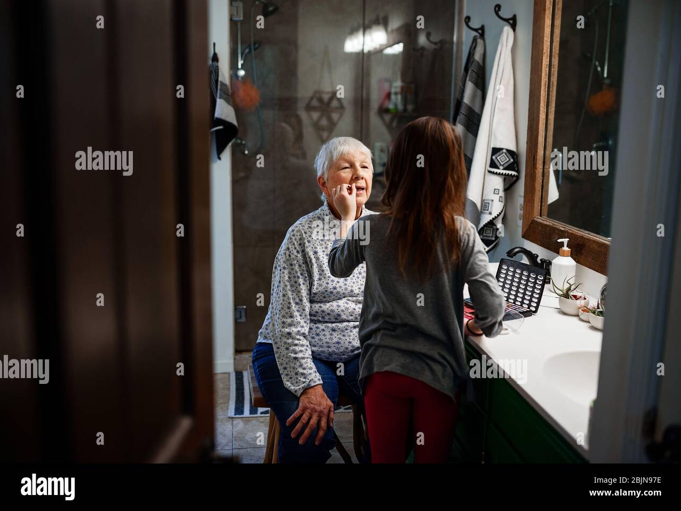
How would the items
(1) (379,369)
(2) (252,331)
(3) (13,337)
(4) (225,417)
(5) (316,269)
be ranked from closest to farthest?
(3) (13,337), (1) (379,369), (5) (316,269), (4) (225,417), (2) (252,331)

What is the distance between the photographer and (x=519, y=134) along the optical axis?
216cm

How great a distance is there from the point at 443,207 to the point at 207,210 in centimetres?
70

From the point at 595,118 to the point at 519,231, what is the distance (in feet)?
1.95

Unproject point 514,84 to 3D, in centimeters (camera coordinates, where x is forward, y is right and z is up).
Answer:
(218, 69, 68)

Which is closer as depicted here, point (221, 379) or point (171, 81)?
point (171, 81)

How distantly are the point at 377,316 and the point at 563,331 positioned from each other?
54cm

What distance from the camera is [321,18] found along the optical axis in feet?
8.99

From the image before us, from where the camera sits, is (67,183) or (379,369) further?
(379,369)

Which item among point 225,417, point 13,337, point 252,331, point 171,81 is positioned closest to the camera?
point 13,337

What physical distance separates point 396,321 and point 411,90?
1.89 metres

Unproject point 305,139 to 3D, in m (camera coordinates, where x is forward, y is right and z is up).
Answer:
(2.83, -0.18, 0.60)

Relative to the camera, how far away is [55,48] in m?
0.46

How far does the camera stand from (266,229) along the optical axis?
2.89 m

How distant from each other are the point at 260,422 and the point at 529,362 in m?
1.47

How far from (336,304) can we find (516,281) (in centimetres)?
55

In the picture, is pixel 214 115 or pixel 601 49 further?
pixel 214 115

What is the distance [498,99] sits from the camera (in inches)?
85.2

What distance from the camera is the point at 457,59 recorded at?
2775 millimetres

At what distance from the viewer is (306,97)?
2799 mm

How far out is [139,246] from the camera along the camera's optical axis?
1.90 ft

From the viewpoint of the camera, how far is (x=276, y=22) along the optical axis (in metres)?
2.70

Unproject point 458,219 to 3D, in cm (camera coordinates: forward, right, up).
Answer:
(124, 26, 8)
